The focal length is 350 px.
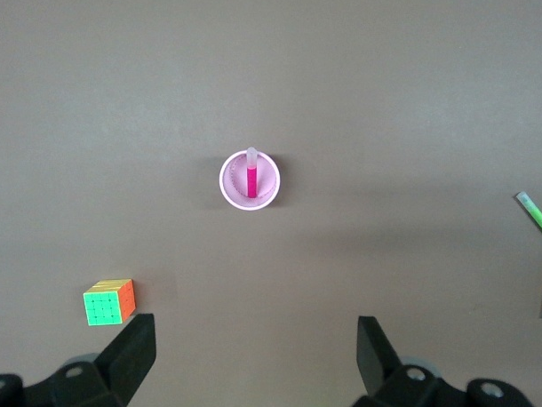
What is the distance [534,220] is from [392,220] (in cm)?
26.2

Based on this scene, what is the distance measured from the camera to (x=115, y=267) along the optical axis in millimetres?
638

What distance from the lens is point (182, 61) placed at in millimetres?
580

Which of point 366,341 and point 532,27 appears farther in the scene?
point 532,27

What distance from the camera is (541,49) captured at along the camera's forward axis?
56.5cm

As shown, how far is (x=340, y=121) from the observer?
23.25 inches

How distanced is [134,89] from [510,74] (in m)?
0.638

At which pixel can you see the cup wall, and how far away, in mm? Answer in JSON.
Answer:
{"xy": [233, 180], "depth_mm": 591}

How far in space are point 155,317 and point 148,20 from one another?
0.525 m

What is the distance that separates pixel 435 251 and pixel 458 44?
357 mm

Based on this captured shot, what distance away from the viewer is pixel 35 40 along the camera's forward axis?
22.76 inches

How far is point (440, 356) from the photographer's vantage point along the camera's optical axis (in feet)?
2.144

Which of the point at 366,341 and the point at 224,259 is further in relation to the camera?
the point at 224,259

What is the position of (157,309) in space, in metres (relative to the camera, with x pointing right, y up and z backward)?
(-0.213, -0.200, -0.650)

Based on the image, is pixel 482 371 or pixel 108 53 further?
pixel 482 371

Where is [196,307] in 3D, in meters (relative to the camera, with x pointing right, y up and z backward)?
(-0.139, -0.195, -0.647)

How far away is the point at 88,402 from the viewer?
3.39 inches

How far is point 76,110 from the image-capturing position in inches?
23.43
